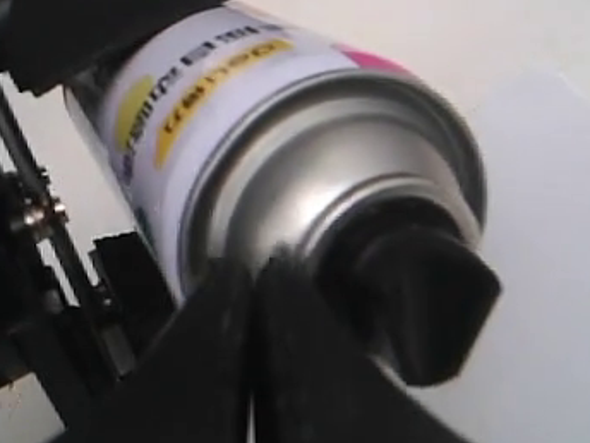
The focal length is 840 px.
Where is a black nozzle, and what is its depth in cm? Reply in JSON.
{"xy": [422, 287], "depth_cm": 12.0}
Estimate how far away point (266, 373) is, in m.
0.09
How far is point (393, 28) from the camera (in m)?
0.40
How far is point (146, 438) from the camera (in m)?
0.07
